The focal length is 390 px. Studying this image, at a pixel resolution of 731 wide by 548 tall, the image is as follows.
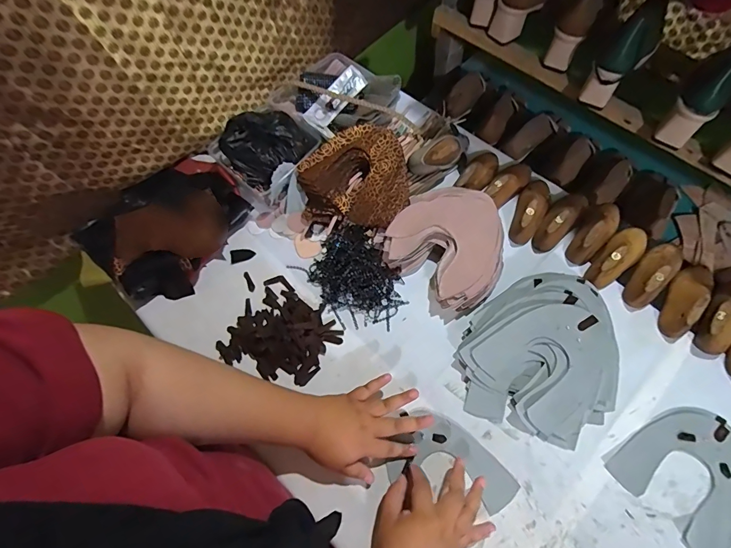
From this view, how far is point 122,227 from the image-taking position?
0.699m

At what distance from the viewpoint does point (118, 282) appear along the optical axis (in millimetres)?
661

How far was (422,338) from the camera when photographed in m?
0.627

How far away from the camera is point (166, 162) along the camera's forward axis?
0.766m

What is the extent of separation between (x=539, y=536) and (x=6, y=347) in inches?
23.60

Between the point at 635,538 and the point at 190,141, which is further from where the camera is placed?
the point at 190,141

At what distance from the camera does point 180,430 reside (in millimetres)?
386

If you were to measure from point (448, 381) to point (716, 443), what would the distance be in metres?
0.369

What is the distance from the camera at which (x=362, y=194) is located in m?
0.670

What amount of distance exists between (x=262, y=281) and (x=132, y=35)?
41.5 centimetres

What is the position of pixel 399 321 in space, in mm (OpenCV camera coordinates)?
(56, 77, 642)

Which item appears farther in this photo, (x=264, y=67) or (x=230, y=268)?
(x=264, y=67)

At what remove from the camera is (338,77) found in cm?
79.1

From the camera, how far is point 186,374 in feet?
1.308

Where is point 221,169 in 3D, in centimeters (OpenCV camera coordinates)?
(-27.1, -19.5, 73.8)

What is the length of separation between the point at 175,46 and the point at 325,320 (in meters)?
0.510

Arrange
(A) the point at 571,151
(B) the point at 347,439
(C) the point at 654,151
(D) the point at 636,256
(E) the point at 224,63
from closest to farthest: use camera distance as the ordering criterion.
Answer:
1. (B) the point at 347,439
2. (D) the point at 636,256
3. (E) the point at 224,63
4. (A) the point at 571,151
5. (C) the point at 654,151

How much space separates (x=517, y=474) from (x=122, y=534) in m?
0.494

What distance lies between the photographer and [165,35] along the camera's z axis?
619 millimetres

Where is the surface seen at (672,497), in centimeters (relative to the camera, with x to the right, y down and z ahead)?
(40.7, 29.6, 52.1)

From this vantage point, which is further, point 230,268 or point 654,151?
point 654,151

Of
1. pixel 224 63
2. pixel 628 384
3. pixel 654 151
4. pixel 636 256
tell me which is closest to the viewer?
pixel 628 384

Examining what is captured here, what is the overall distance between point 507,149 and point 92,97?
2.528ft
